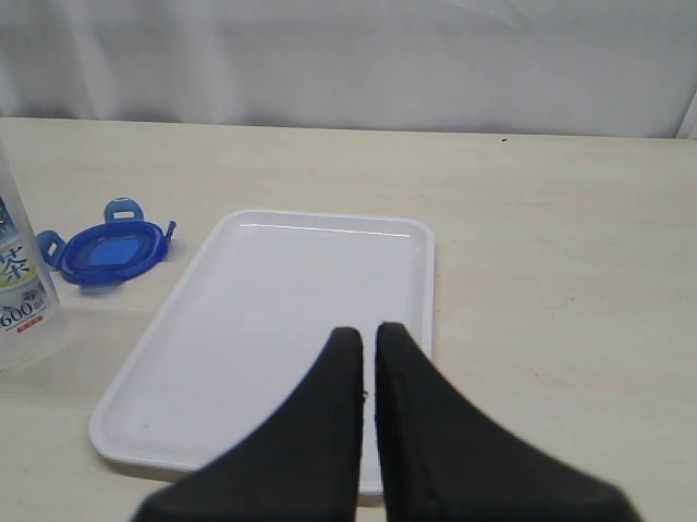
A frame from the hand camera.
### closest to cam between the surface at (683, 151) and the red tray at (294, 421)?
not in this picture

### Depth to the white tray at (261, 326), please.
16.0 inches

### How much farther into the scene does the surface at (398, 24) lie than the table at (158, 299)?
7.9 inches

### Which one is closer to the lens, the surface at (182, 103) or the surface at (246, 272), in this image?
the surface at (246, 272)

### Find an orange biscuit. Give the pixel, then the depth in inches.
no orange biscuit visible

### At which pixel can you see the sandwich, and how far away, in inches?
no sandwich in this image

